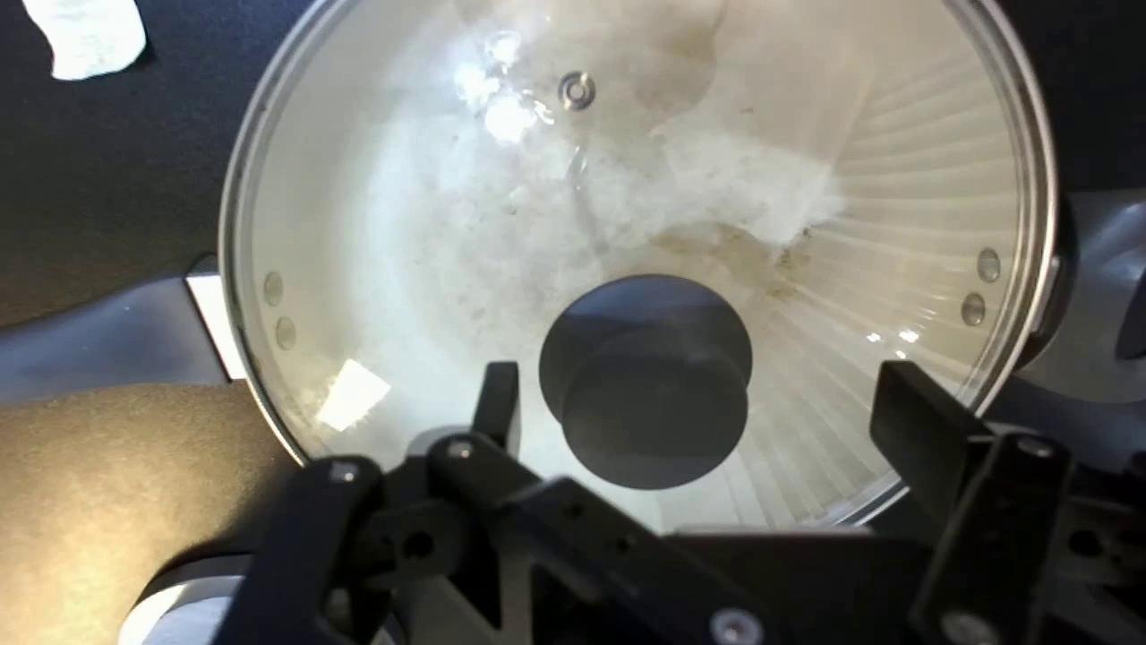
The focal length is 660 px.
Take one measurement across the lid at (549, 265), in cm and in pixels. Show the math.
Actual size ≈ 26.5 cm
Edges: (224, 265), (1046, 265)
Size in the image = 1046 - 224 = 822 px
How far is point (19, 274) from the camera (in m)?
0.279
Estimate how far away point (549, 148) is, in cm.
26.2
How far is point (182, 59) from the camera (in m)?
0.240
